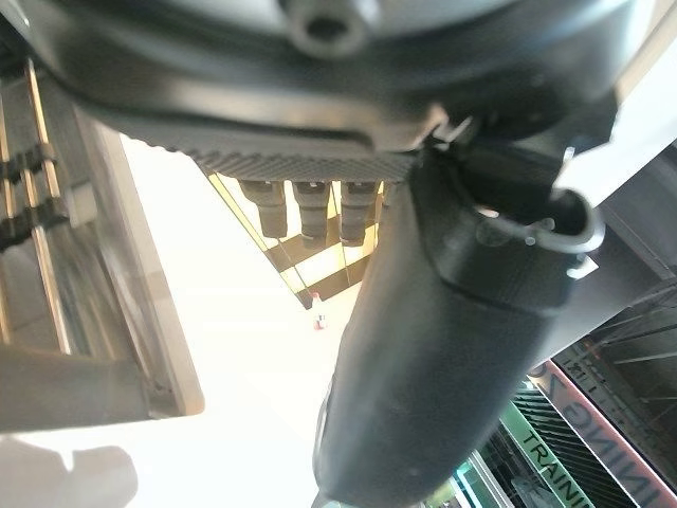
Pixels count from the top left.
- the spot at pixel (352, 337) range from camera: 7 cm
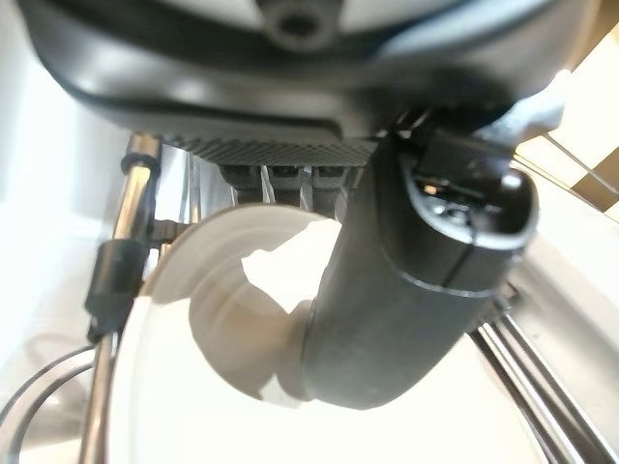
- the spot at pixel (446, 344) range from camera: 7 cm
